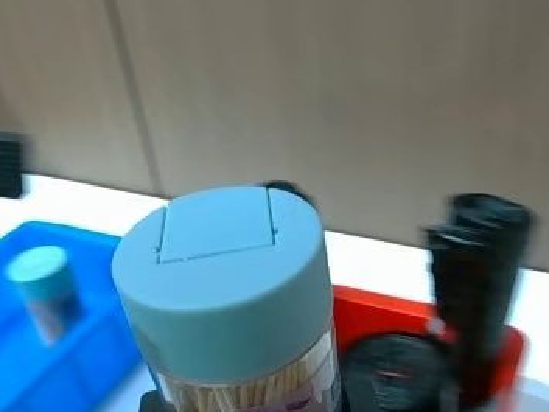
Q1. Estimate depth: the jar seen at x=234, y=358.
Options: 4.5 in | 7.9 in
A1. 4.5 in

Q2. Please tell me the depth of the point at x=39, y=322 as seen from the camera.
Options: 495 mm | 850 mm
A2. 495 mm

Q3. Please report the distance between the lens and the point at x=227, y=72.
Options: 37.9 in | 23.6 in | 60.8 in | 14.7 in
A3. 23.6 in

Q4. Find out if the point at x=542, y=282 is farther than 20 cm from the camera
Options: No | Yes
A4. Yes

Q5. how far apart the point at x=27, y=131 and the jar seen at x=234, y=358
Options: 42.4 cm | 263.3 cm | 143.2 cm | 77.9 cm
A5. 77.9 cm

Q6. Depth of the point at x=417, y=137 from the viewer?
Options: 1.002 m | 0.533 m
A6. 0.533 m

